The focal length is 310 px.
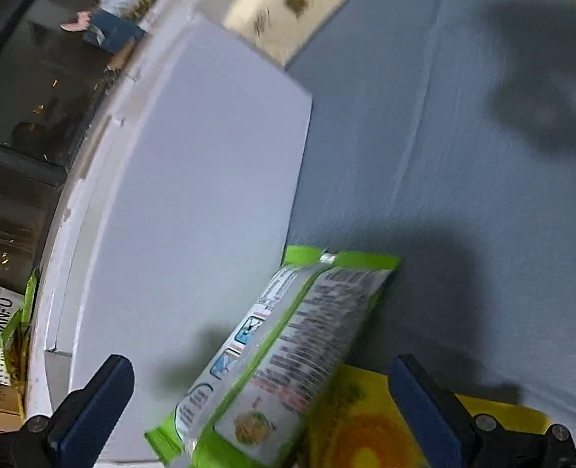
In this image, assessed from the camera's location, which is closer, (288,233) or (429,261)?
(429,261)

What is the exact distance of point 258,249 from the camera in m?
0.20

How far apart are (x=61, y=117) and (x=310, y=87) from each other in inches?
31.20

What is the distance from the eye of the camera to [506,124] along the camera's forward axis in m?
0.13

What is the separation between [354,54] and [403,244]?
0.18 m

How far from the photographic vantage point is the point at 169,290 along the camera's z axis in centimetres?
14.9

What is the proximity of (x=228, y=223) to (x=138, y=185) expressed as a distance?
0.06 metres

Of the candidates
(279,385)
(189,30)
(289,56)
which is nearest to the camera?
(279,385)

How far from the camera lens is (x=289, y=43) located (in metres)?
0.28

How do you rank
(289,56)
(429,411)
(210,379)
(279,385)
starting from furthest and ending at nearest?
(289,56) > (210,379) > (279,385) > (429,411)

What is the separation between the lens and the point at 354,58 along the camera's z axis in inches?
9.14

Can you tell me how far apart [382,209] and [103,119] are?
1.104 ft

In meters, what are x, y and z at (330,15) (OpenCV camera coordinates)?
(0.051, -0.241, 0.278)

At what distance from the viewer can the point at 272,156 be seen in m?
0.21

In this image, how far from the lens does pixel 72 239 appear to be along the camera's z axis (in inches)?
10.69

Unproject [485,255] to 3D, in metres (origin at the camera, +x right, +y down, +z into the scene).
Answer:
(0.093, 0.007, 0.124)

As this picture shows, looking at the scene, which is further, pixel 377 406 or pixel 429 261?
pixel 429 261

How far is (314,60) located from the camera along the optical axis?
27.0cm

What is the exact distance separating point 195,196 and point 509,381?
0.590 feet

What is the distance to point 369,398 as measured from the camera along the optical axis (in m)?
0.13

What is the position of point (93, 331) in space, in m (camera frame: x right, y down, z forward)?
(-0.090, 0.043, 0.118)

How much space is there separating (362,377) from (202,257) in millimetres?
106

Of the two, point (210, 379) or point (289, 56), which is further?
point (289, 56)
